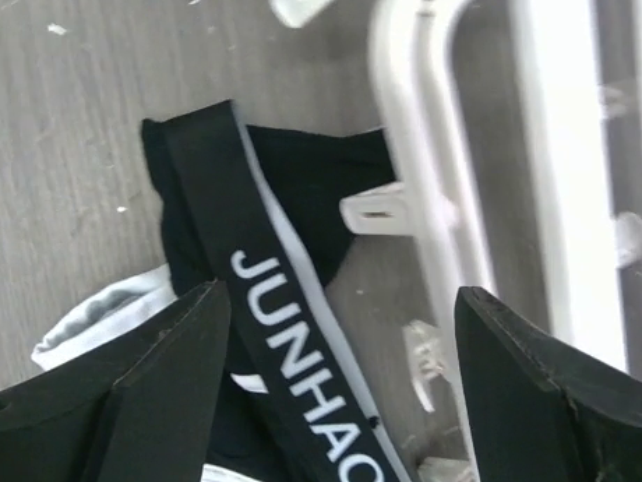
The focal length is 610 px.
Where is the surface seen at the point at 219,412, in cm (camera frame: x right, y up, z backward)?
(-4.0, -6.8, -24.3)

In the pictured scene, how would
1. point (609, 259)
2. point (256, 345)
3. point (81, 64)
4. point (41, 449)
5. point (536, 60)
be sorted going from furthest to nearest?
point (81, 64)
point (256, 345)
point (609, 259)
point (536, 60)
point (41, 449)

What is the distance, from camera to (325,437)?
0.24 m

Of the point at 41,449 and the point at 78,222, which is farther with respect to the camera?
the point at 78,222

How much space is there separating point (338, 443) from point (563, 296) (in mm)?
109

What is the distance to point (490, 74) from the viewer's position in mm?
288

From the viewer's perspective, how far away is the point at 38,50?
251 millimetres

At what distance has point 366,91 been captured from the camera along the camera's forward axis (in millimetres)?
277

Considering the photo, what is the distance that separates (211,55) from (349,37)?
0.06 meters

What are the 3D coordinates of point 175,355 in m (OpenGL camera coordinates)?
(-0.026, -0.020, -0.109)

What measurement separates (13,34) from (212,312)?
18.0 cm

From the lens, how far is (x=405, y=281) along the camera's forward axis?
0.942 ft

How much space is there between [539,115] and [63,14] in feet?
0.64

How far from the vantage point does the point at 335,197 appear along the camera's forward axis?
0.865 ft

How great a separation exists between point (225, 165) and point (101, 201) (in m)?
0.06

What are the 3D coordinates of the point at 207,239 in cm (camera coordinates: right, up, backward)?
(-4.5, 0.1, -24.5)

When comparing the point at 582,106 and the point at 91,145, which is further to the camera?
the point at 91,145

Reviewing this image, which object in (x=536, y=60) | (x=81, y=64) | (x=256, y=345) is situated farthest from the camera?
(x=81, y=64)

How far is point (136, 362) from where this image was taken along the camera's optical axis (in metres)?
0.10

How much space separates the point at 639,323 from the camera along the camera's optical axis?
0.31 metres

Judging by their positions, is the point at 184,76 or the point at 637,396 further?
the point at 184,76

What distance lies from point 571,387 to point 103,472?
63 mm

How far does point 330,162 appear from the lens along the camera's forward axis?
10.34 inches
